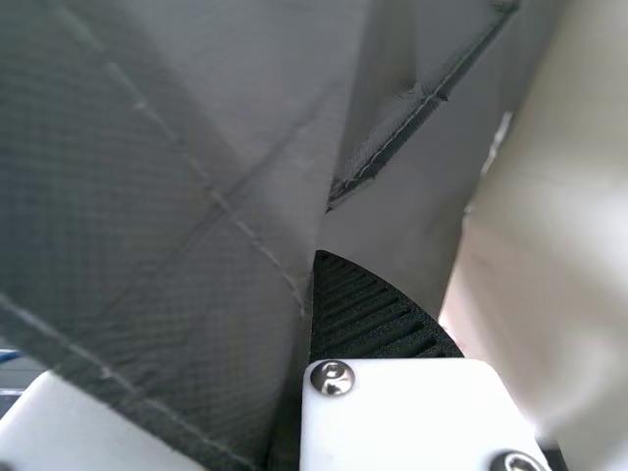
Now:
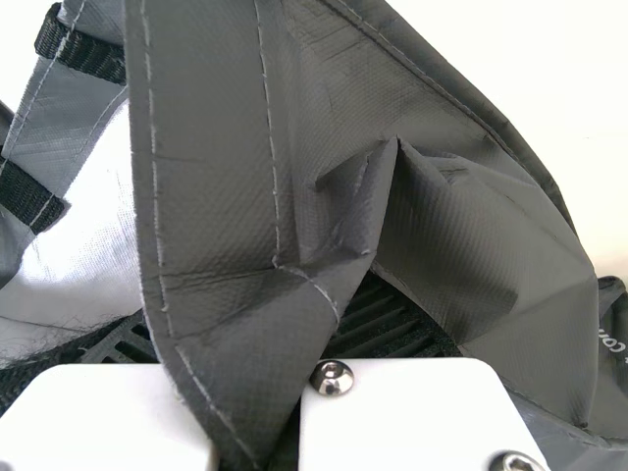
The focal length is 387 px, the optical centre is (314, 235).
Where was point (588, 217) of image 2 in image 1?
out of view
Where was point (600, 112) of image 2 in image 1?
out of view
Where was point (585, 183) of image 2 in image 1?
out of view
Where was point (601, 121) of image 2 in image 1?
out of view
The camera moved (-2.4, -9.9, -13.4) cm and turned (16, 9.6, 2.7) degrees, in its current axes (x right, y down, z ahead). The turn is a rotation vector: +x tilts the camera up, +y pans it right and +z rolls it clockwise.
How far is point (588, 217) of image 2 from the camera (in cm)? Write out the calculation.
Same point in image 1: out of view, so can't triangulate
Depth ~ 34.1 cm
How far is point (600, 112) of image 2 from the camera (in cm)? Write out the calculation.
Same point in image 1: out of view, so can't triangulate
Depth ~ 33.1 cm
